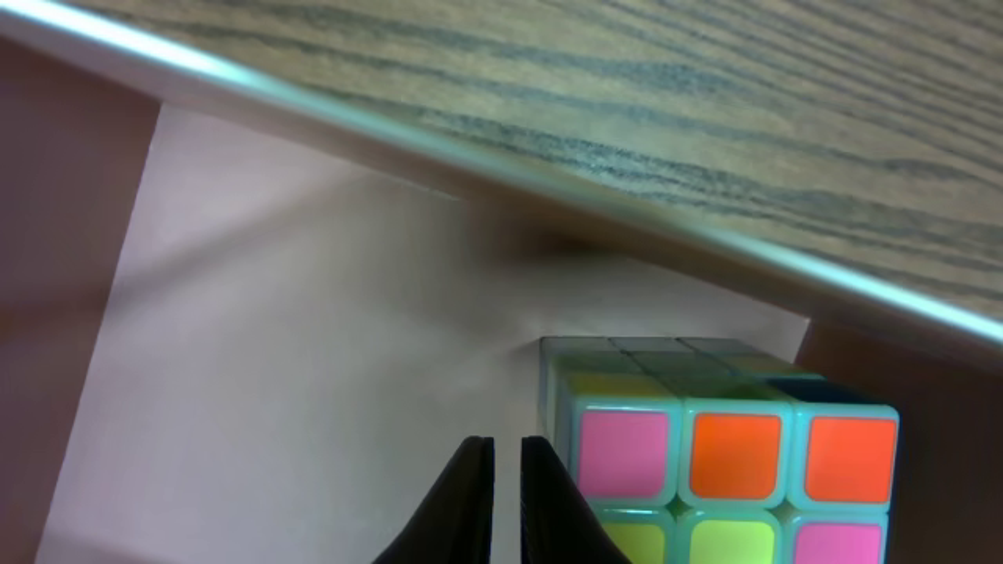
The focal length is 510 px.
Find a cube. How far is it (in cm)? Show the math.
Pixel: (843, 445)
Edge pixels: (792, 445), (895, 445)
Size in the image = 895 − 792 = 103 px
Physical size ≈ 1.8 cm
Distance from the camera = focal length × physical size ÷ size in the image = 510 × 1.8 ÷ 103 = 8.9 cm
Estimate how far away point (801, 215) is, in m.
0.140
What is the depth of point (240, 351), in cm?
14.1
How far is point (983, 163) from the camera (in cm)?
13.9
